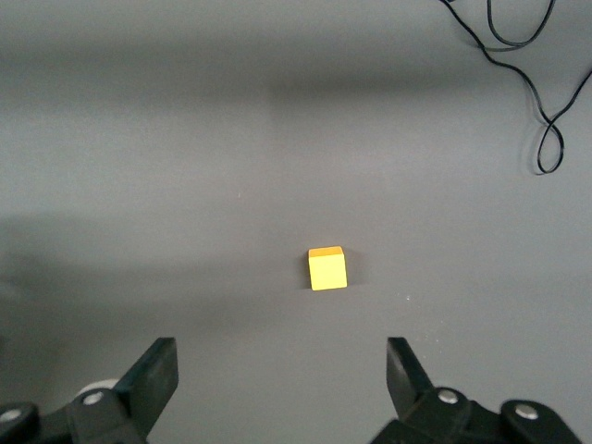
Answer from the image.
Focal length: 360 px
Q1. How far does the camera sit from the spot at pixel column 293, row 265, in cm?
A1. Its depth is about 56.0 cm.

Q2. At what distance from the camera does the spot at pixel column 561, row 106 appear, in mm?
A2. Depth: 517 mm.

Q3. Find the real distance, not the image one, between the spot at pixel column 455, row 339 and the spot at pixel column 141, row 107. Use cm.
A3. Around 60.5 cm, point to point.

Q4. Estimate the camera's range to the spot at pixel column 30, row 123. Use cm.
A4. 53.1 cm from the camera.

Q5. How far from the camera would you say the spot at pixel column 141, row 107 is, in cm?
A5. Looks like 52.5 cm.

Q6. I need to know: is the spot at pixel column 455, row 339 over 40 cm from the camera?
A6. Yes.

